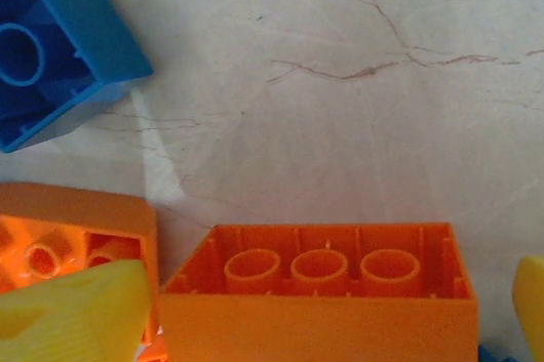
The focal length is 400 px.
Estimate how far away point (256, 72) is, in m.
0.100
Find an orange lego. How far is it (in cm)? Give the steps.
Position in the image: (265, 297)
Opposite edges: (159, 297), (475, 297)
Size in pixels = 475 - 159 = 316 px
Real size ≈ 6.2 cm
Depth = focal length * real size / size in pixels = 400 * 6.2 / 316 = 7.8 cm
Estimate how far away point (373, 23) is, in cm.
9.3
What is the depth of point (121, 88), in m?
0.093
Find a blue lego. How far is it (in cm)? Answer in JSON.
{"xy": [72, 58], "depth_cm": 8.7}
